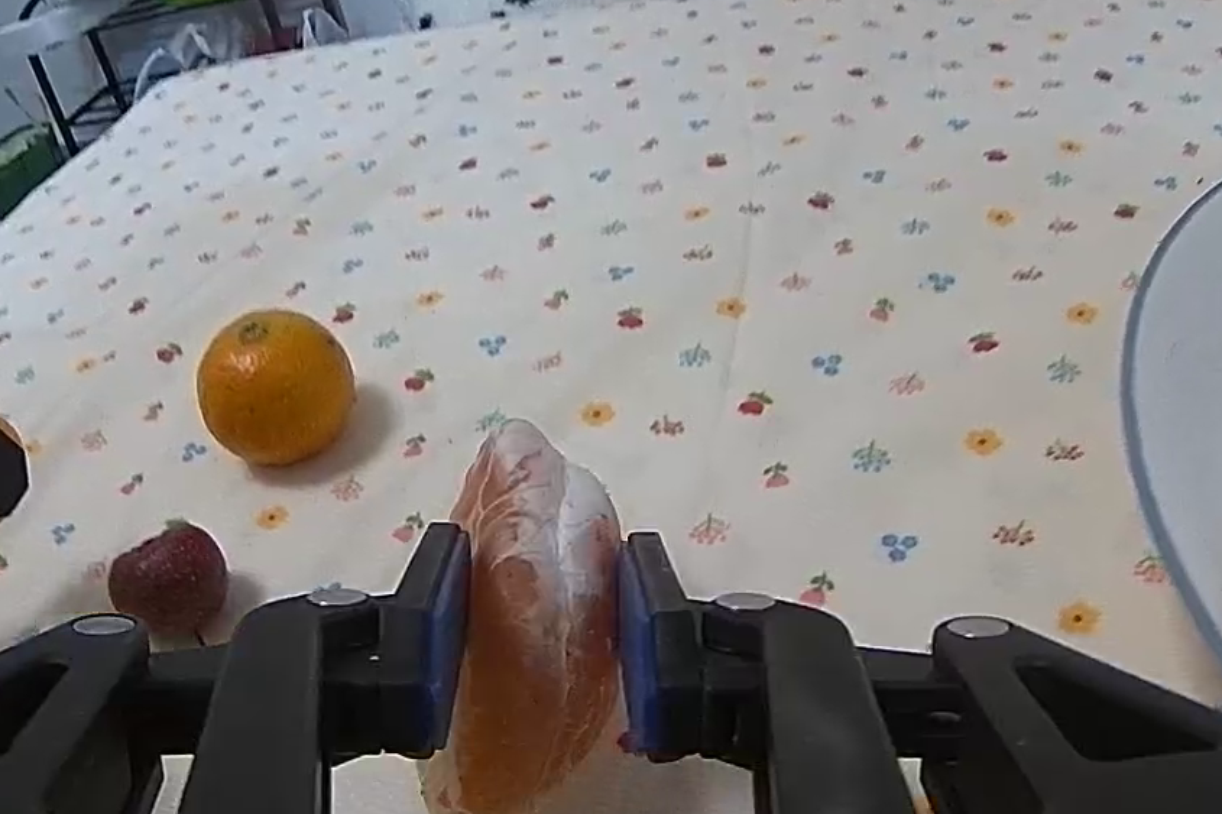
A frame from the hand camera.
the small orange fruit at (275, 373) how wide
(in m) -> 0.039
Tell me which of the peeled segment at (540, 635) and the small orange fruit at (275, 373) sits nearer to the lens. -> peeled segment
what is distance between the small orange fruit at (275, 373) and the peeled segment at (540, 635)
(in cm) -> 14.3
